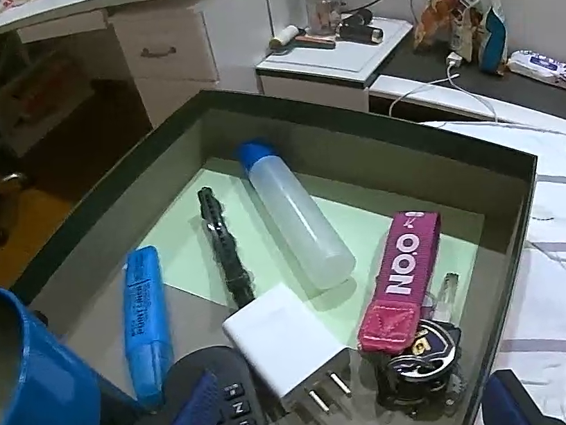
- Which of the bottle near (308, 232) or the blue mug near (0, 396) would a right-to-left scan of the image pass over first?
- the bottle
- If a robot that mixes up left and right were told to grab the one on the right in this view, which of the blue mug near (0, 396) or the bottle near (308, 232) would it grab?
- the blue mug
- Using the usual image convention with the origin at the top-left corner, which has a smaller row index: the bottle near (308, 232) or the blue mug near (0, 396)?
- the bottle
